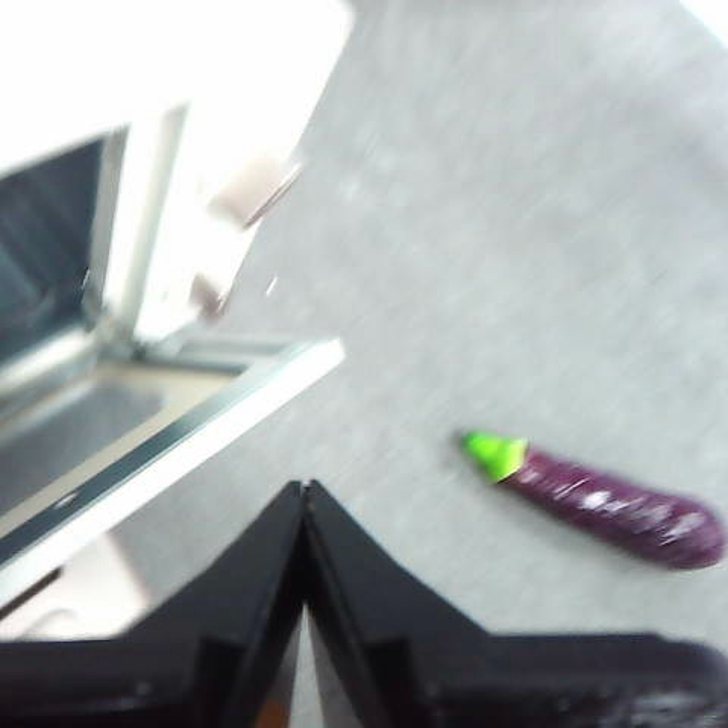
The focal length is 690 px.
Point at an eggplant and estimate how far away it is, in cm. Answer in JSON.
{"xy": [671, 530], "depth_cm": 41.1}
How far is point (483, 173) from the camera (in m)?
0.523
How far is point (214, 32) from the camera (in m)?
0.189
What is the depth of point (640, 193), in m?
0.576
